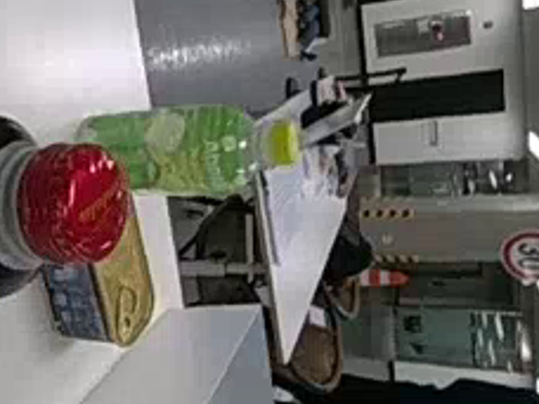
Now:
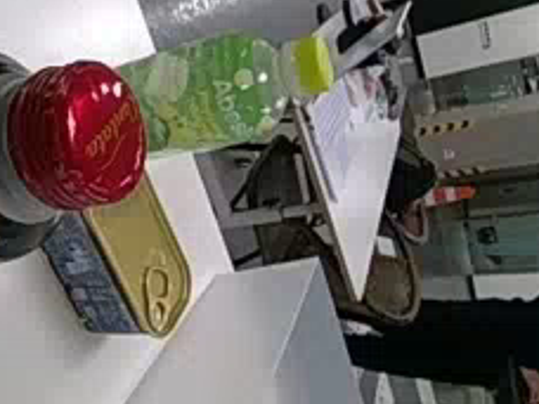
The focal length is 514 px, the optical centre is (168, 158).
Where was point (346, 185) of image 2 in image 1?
[289, 252]
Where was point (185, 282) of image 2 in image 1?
[149, 304]
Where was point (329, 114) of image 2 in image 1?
[284, 182]
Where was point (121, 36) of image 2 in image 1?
[124, 84]
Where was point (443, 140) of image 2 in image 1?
[383, 225]
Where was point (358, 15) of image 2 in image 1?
[322, 96]
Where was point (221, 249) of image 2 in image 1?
[176, 287]
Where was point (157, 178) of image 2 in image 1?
[133, 213]
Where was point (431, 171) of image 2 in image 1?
[368, 251]
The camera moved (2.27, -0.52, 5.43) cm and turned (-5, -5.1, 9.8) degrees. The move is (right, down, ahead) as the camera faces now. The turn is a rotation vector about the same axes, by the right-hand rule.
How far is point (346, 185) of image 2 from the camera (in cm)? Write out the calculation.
In image 1: (289, 252)
Lens distortion: small
With the camera's turn undone = (289, 252) rotated by (5, 5.1, -9.8) degrees = (348, 182)
Shift in y = 182 - 185 = -3 px, too small to triangulate
Depth by eye ≈ 124.0 cm
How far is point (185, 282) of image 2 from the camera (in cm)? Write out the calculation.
In image 1: (149, 304)
Lens distortion: small
With the camera's turn undone = (149, 304) rotated by (5, 5.1, -9.8) degrees = (215, 254)
Shift in x = 215 - 185 = 30 px
Pixels from centre = 215 - 168 = 47 px
Depth = (focal length · move right - pixels from centre · move ahead) / shift = (514 · 2.27 - 47 · 5.43) / 30 = (1166.78 - 255.21) / 30 = 911.57 / 30 = 30.4 cm
